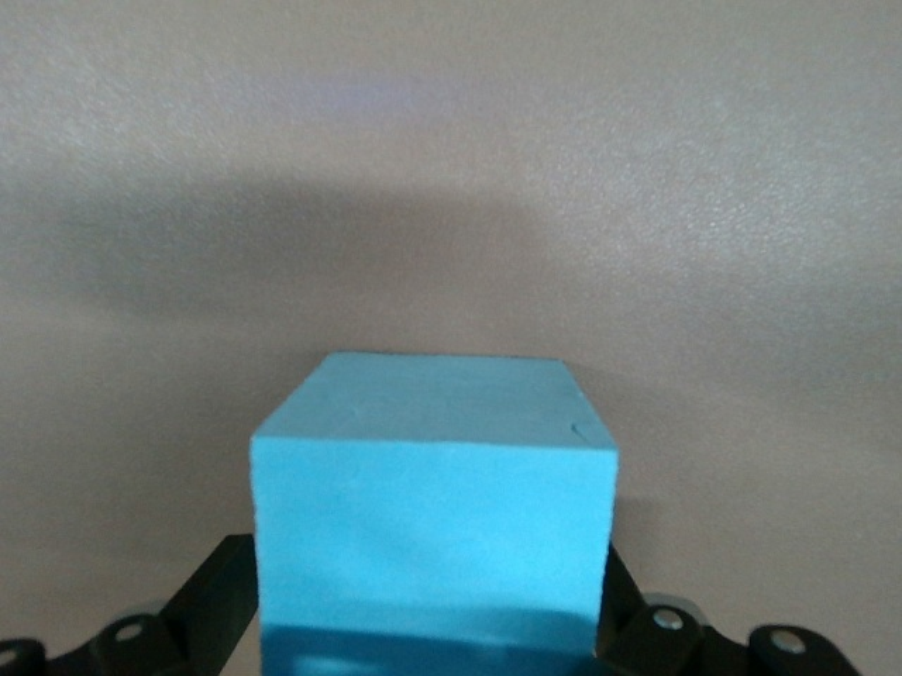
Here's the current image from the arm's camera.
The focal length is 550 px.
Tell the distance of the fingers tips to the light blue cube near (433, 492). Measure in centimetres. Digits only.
8.1
